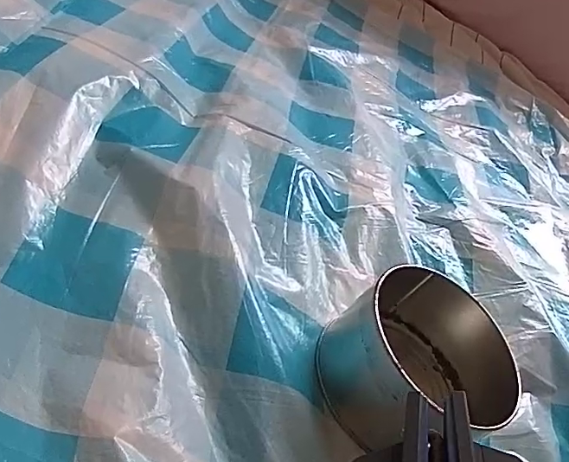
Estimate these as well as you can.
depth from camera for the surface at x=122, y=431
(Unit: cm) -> 17.9
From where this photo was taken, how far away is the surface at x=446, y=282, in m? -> 0.286
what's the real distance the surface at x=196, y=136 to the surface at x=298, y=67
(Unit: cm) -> 20.9
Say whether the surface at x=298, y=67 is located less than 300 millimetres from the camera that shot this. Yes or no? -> no
